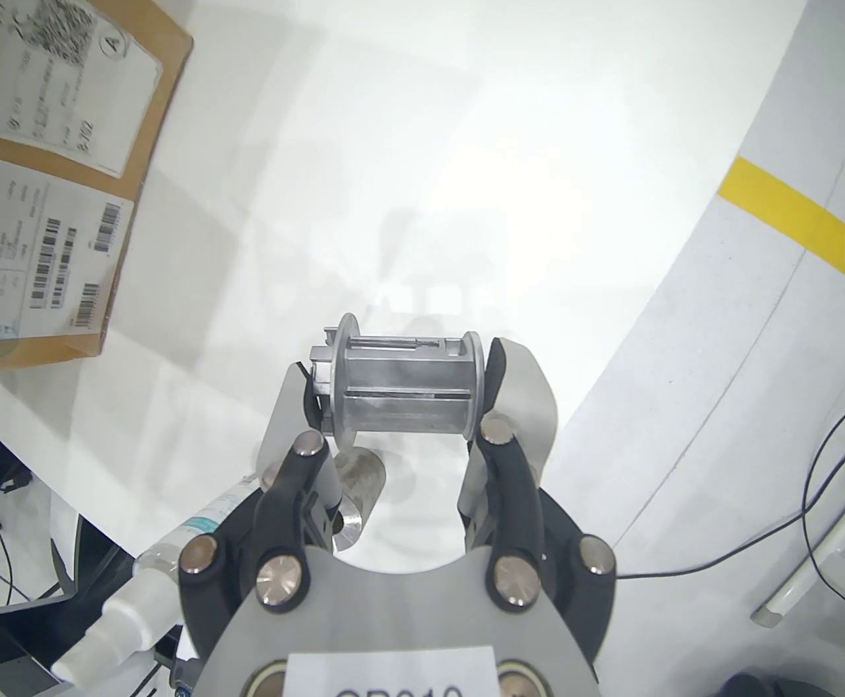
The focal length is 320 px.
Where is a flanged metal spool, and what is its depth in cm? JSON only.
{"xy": [410, 397], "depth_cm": 10.9}
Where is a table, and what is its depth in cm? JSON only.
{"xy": [463, 164], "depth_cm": 16.7}
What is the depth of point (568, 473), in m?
0.748
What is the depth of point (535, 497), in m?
0.073
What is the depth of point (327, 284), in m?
0.192
